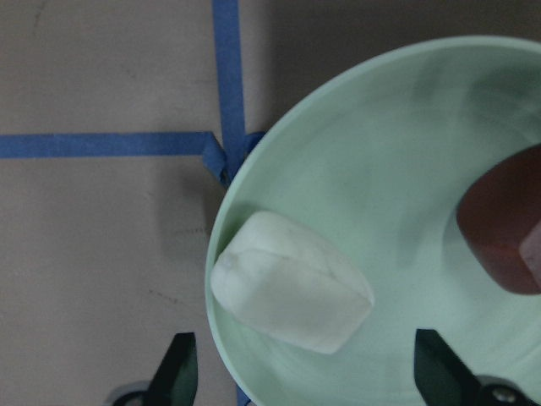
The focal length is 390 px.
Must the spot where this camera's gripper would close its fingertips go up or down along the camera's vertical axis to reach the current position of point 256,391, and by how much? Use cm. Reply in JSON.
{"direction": "down", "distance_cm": 2.9}

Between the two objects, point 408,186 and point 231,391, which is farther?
point 231,391

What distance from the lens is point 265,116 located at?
0.16 m

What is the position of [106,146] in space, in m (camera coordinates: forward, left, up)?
(0.163, 0.069, 0.024)

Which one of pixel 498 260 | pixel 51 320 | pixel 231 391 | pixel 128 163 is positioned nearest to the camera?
pixel 498 260

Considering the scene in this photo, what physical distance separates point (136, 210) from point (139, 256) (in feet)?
0.08

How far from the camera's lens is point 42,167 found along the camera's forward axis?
0.542 feet

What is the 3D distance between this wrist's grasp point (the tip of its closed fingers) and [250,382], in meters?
0.04

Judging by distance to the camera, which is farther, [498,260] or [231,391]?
[231,391]

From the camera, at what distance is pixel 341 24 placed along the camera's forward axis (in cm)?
15.2

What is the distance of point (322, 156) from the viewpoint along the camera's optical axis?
0.16m

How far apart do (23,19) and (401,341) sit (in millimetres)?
222

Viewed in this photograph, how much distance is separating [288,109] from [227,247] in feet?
0.20

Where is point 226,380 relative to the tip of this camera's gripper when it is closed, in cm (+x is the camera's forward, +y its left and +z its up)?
(5.2, 3.7, -3.8)

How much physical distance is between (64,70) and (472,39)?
0.15m

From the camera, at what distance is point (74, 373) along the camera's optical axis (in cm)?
20.5

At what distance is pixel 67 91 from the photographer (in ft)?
0.51

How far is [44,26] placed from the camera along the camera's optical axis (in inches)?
5.76

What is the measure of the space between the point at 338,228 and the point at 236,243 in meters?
0.06

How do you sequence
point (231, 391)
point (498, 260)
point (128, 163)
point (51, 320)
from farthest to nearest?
point (231, 391) > point (51, 320) > point (128, 163) > point (498, 260)

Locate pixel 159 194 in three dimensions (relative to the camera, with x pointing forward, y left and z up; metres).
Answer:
(0.172, 0.050, 0.004)

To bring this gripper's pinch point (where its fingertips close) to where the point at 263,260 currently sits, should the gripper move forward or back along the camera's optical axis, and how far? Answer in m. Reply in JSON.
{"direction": "back", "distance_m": 0.023}

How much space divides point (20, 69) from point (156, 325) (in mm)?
128

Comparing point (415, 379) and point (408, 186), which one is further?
point (408, 186)

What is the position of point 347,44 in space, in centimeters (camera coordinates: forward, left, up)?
(15.5, -2.9, 6.3)

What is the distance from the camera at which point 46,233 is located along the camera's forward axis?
0.18m

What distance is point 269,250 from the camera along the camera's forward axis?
139 mm
